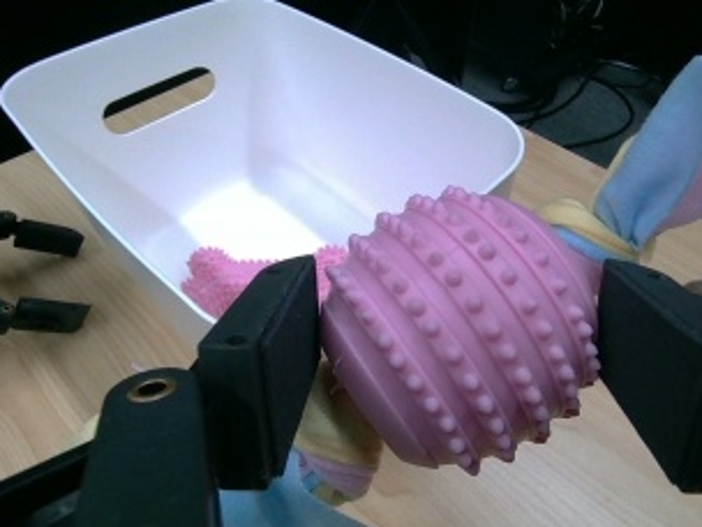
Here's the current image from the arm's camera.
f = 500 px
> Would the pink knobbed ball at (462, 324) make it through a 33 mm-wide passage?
No.
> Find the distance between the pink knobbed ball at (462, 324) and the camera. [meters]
About 0.084 m from the camera.
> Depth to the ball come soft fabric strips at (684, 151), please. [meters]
Roughly 0.092 m from the viewpoint.
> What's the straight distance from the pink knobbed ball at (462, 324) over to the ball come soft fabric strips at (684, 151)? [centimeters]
Straight line: 5.2 cm.
